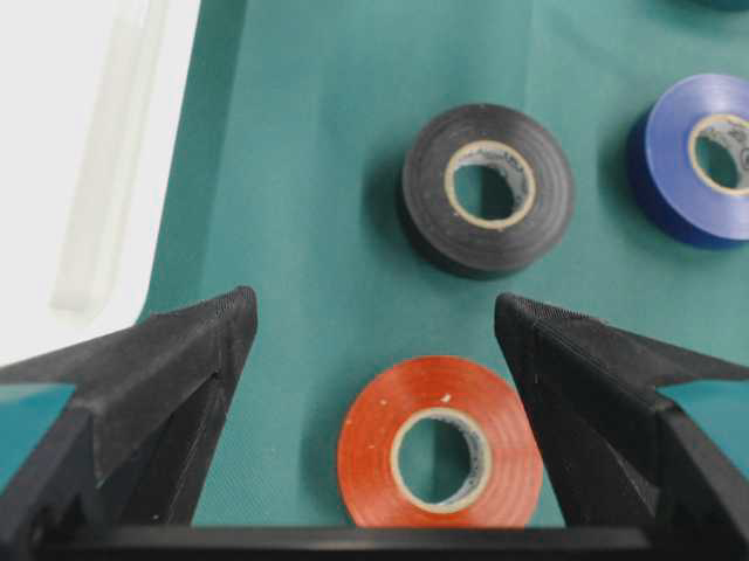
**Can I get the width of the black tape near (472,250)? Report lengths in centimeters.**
Best guess: 6.8 centimeters.

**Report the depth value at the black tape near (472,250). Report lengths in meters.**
Somewhere near 0.283 meters.

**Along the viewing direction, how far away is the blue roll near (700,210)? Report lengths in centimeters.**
Around 30.1 centimeters.

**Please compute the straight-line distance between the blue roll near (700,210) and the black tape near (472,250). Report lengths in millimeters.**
Straight line: 98 millimeters.

